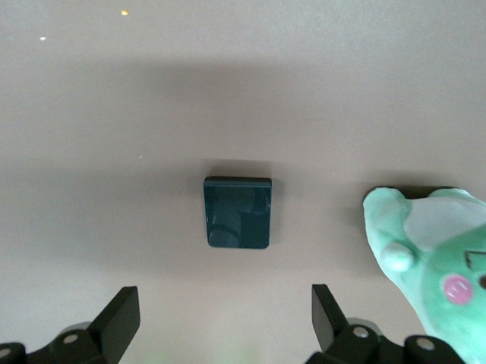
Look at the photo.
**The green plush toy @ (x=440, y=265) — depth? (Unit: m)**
Seen from the camera, the green plush toy @ (x=440, y=265) lies at a depth of 0.189 m.

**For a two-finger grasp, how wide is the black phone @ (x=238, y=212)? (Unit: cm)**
In reality, the black phone @ (x=238, y=212) is 7.1 cm wide.

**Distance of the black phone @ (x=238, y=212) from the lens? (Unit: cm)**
The distance from the camera to the black phone @ (x=238, y=212) is 31.7 cm.

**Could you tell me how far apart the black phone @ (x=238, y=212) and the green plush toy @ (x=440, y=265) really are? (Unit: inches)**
The Euclidean distance from the black phone @ (x=238, y=212) to the green plush toy @ (x=440, y=265) measures 7.4 in.

